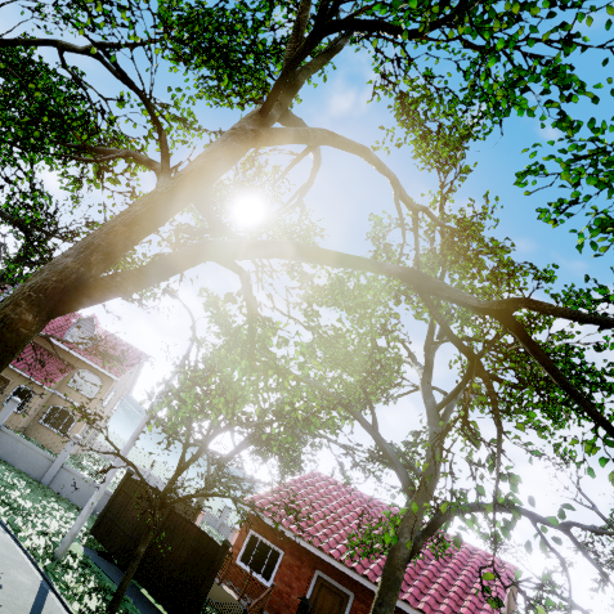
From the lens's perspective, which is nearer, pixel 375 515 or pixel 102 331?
pixel 375 515

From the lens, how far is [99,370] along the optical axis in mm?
30816

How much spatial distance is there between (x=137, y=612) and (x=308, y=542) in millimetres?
7540

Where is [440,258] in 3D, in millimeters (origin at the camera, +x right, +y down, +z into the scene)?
(3847, -1521, 12358)

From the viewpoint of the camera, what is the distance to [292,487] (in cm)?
2281

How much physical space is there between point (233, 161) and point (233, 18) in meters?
4.58

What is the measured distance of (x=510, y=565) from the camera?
65.6 feet

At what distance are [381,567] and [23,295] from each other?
18167mm

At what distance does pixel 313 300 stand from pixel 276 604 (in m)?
14.6

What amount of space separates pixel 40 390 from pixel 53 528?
16.0 metres

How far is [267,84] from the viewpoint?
32.3 ft

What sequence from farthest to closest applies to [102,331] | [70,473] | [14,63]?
1. [102,331]
2. [70,473]
3. [14,63]

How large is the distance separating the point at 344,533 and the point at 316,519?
1.44 meters

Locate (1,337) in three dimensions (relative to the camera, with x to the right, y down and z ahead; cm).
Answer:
(-282, 27, 361)

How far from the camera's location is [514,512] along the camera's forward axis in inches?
206

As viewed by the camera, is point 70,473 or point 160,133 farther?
point 70,473

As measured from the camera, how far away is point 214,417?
7639 millimetres

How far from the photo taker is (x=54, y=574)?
11999 millimetres

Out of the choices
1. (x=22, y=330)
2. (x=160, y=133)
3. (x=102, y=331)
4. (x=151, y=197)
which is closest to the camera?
(x=22, y=330)

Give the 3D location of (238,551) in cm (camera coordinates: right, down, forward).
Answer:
(-325, 1101, 1991)

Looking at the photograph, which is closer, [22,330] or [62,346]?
[22,330]

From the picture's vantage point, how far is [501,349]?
11503mm

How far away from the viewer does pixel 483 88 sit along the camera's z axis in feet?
18.6
